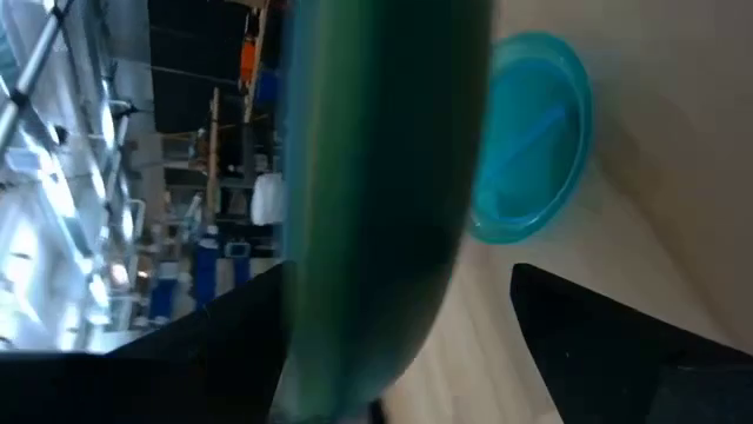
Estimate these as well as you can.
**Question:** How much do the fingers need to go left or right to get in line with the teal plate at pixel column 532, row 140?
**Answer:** That's 0.100 meters right.

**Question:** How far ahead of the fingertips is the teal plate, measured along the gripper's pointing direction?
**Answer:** Roughly 0.179 meters.

